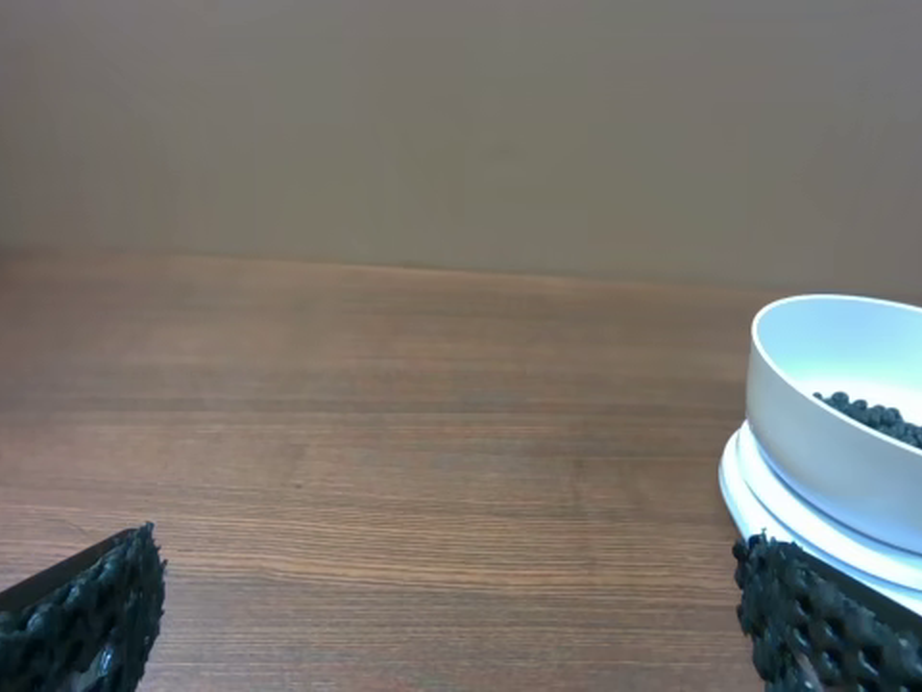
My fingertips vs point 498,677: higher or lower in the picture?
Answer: Higher
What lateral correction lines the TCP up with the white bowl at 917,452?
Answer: Right by 0.174 m
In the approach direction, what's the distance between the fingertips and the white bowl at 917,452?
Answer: 0.125 m
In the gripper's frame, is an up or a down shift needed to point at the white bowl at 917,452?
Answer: Down
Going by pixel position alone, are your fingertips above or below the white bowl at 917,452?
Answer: Below
